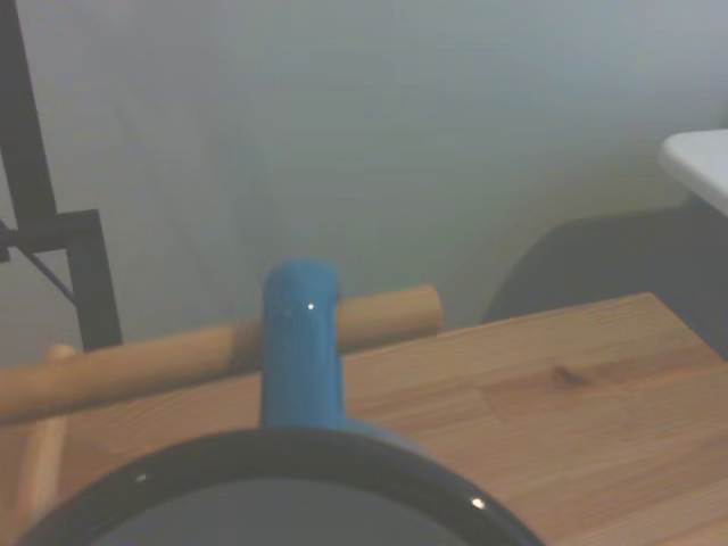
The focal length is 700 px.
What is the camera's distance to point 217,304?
31.49 inches

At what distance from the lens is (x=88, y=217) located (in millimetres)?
441

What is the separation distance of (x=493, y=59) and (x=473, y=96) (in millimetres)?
41

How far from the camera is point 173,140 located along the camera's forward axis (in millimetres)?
663

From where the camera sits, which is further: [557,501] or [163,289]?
[163,289]

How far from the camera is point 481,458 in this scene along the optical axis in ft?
1.30

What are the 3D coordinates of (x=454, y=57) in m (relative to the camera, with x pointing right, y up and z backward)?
(0.092, 0.220, -0.703)

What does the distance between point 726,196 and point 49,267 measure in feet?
1.93

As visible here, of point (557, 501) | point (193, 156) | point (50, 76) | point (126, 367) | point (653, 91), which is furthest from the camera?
point (653, 91)

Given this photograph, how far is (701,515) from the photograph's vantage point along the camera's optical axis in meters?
0.38

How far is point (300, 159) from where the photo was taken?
0.72 m

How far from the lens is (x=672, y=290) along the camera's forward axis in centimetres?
105.5

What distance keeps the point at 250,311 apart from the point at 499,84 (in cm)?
37.6

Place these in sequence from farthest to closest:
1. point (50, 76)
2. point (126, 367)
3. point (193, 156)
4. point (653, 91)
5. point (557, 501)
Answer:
point (653, 91) > point (193, 156) > point (50, 76) > point (557, 501) > point (126, 367)

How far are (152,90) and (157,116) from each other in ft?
0.08

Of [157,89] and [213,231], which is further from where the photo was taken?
[213,231]

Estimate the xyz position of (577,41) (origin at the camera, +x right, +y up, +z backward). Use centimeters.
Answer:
(22.5, 24.6, -73.7)

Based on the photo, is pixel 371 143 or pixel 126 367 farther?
pixel 371 143

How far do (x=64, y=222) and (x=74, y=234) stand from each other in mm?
11

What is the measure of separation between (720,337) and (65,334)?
37.71 inches

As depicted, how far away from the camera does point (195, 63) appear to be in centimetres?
62.6

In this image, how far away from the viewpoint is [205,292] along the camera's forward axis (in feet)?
2.57

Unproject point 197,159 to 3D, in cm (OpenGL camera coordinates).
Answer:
(-16.0, 11.4, -68.3)
